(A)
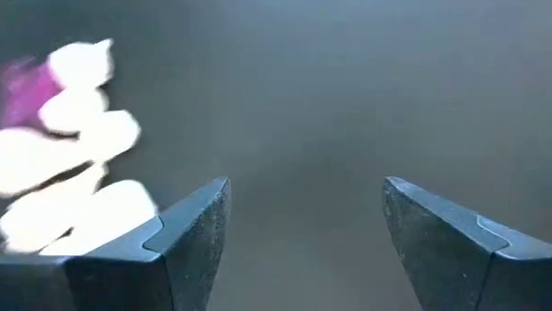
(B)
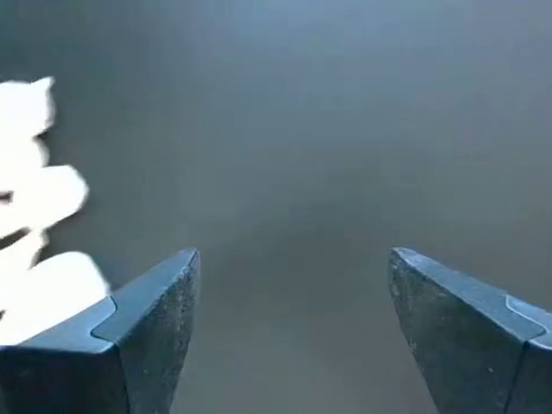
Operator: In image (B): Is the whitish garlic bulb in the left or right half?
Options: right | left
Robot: left
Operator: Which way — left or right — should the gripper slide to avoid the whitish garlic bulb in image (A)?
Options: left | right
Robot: right
